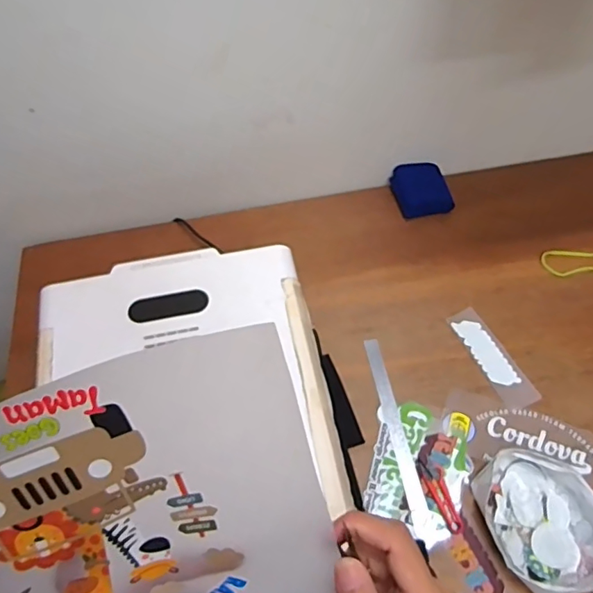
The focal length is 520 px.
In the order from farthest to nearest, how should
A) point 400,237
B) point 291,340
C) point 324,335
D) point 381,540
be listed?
point 400,237 > point 324,335 > point 291,340 > point 381,540

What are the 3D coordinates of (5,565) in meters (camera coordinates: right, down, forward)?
(-0.146, 0.135, 0.251)

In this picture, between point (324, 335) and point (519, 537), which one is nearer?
point (519, 537)

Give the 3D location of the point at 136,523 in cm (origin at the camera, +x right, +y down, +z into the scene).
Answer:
(-8.6, 12.1, 27.0)

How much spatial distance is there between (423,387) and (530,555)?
29.1 cm

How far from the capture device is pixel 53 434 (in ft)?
0.760

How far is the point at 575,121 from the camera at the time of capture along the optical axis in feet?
3.701

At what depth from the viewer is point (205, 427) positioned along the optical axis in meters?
0.253

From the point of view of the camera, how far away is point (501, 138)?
1123 mm

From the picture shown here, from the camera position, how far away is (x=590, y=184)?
1.139 m

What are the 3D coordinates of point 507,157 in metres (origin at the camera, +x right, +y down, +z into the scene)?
(0.461, -0.303, 1.153)

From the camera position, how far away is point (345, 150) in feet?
3.605

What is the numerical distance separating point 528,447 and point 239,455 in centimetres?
71.9

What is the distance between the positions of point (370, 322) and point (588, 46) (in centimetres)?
66.5

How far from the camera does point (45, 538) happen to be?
0.254 meters

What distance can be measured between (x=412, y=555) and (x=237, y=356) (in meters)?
0.145

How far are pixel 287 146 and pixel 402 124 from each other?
0.785 feet

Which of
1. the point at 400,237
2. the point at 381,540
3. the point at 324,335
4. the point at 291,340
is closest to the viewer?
the point at 381,540

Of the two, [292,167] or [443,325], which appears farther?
[292,167]

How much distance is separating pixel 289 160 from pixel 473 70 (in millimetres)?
394

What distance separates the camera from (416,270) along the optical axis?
103.1 centimetres

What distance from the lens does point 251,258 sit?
84.0 centimetres
